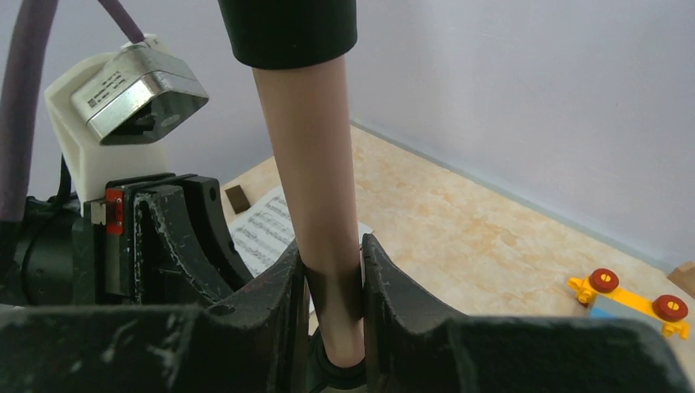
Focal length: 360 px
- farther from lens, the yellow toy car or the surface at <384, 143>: the surface at <384, 143>
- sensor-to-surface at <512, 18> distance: 48.7 cm
